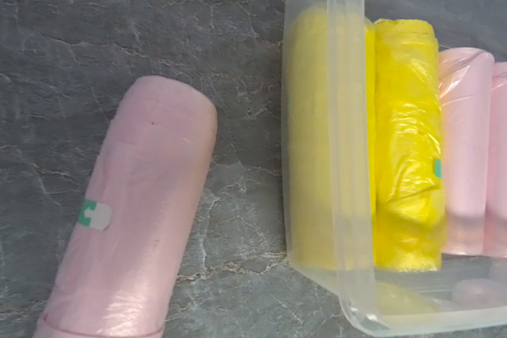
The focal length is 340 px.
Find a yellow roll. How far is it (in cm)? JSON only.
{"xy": [408, 219], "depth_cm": 19.2}
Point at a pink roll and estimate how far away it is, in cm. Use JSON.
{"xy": [466, 65], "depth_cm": 21.7}
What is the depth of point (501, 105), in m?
0.230
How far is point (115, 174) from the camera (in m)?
0.142
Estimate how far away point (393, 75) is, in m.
0.195
